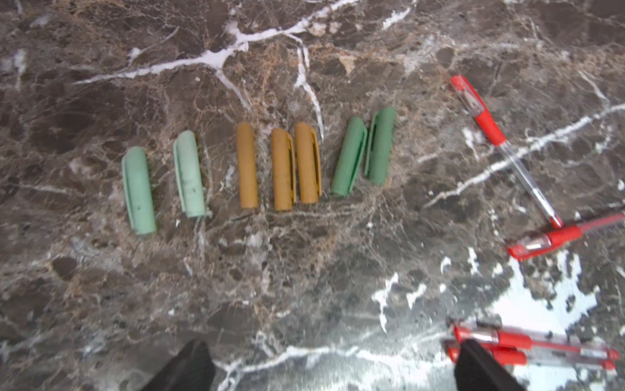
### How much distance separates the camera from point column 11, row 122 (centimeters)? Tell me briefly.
About 23.0 centimeters.

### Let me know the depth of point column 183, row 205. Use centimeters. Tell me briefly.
23.1 centimeters.

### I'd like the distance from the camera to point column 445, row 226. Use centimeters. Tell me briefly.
I'd estimate 24.9 centimeters.

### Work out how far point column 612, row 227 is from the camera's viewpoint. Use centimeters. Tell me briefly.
About 25.7 centimeters.

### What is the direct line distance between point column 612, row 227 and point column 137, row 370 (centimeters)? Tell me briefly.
It's about 40.4 centimeters.

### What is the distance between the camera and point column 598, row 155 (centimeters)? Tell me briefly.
Looks like 25.7 centimeters.

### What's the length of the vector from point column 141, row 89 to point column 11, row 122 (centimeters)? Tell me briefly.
~9.0 centimeters

